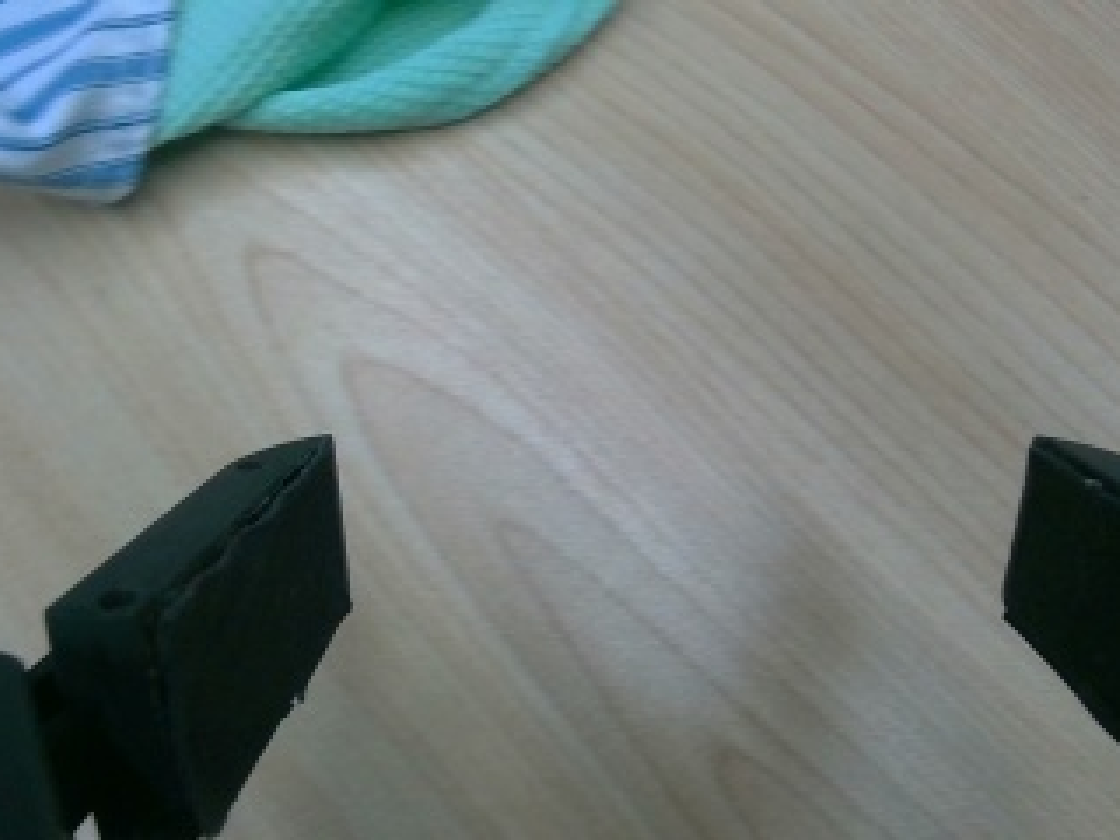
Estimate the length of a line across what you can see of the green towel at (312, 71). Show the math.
Real size ≈ 6.7 cm
Edge pixels: (169, 71), (544, 71)
Size in pixels = 544 - 169 = 375 px
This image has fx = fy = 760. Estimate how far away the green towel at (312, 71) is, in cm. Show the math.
Distance = focal length * real size / size in pixels = 760 * 6.7 / 375 = 13.6 cm
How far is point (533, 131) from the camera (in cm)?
15.1
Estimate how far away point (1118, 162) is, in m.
0.16
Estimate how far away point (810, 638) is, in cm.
12.6
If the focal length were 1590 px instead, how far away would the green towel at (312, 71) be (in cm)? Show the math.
Distance = focal length * real size / size in pixels = 1590 * 6.7 / 375 = 28.4 cm
